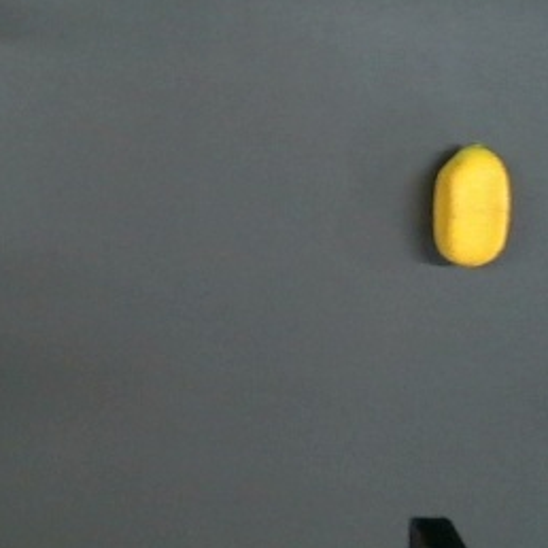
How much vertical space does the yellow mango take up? 4.9 cm
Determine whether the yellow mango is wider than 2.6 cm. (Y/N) Y
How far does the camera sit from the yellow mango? 56.3 cm
